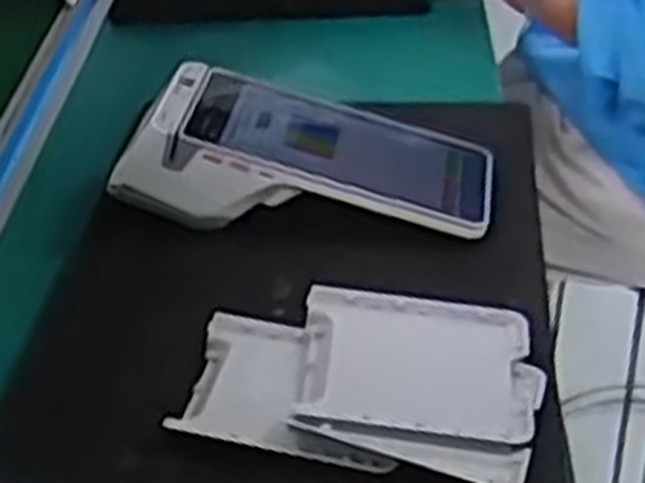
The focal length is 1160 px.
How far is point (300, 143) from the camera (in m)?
0.613
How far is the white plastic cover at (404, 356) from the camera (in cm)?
51.4
